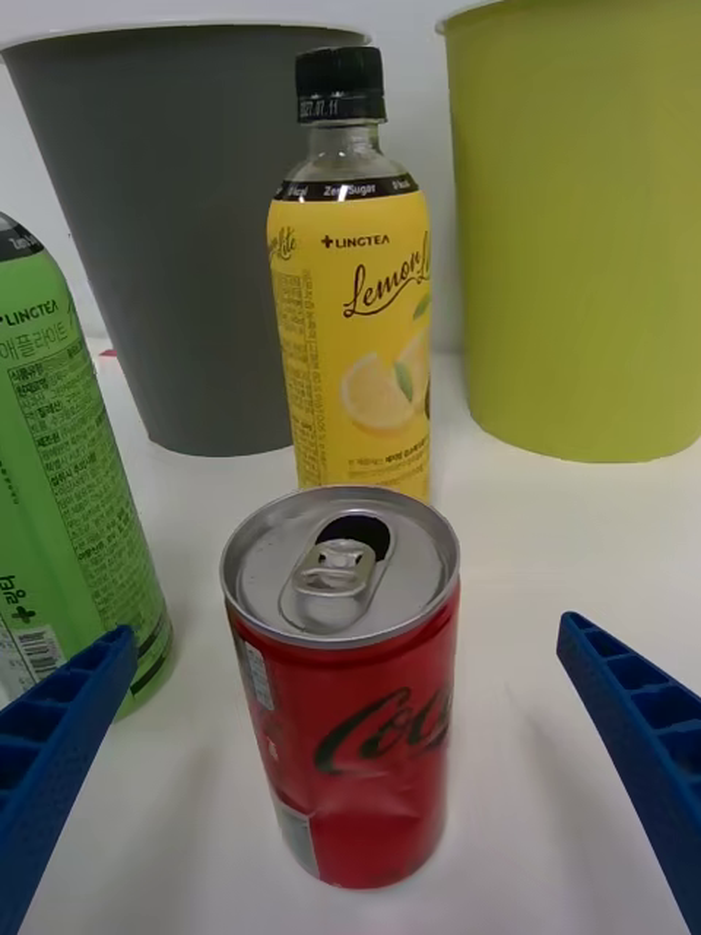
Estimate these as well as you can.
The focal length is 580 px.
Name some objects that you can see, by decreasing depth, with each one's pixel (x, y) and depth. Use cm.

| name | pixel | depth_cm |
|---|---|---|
| gray bin | [165, 151] | 27.6 |
| yellow-green bin | [576, 123] | 25.6 |
| yellow bottle | [348, 230] | 19.5 |
| green bottle | [76, 566] | 17.7 |
| red soda can | [342, 602] | 11.4 |

